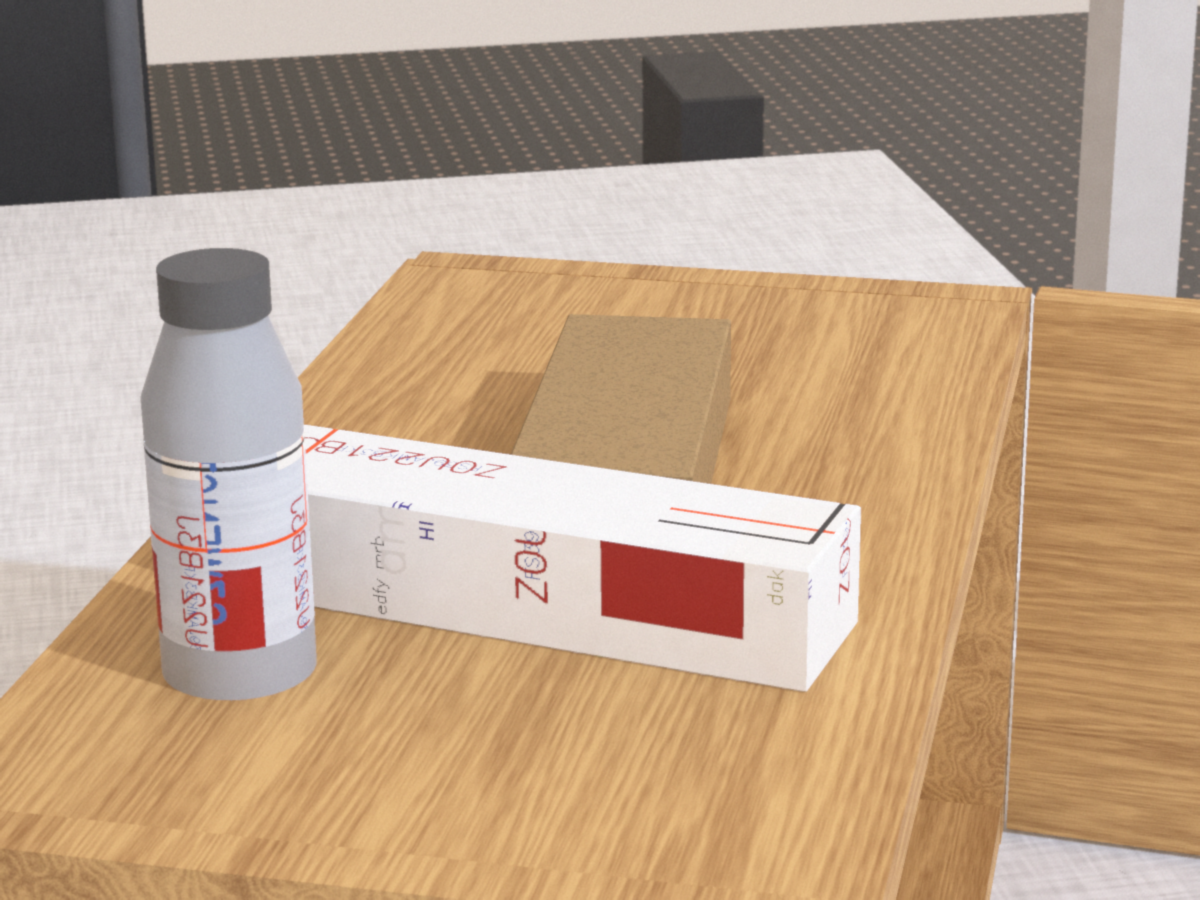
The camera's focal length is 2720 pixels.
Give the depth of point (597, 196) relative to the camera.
201.6 cm
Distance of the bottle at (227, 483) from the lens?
72.6 cm
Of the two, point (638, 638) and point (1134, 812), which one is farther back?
point (1134, 812)
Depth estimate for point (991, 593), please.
110.0 cm
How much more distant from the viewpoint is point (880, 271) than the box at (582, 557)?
108.5 cm
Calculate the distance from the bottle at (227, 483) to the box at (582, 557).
10.3 cm
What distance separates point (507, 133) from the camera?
472.6 cm
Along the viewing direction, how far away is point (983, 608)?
110.4 cm
